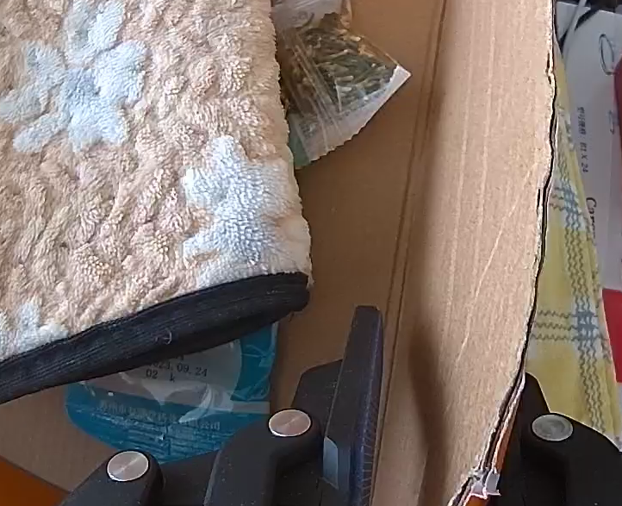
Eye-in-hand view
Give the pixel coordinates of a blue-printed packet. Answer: (169, 416)
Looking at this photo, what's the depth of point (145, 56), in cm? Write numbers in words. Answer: Fourteen centimetres.
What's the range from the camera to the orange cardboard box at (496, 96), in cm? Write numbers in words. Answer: Ten centimetres.
